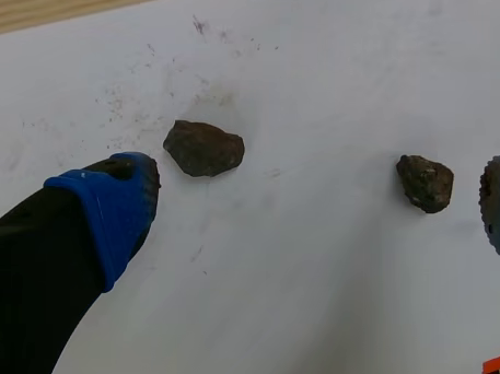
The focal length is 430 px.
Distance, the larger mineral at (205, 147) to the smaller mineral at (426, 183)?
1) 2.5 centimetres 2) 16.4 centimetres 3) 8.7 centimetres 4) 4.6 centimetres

3)

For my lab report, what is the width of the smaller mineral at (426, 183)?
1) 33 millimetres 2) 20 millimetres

2)

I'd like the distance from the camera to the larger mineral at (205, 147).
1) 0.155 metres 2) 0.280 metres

1)

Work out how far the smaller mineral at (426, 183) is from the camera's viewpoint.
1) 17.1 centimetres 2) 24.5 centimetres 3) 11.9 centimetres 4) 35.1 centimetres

1)

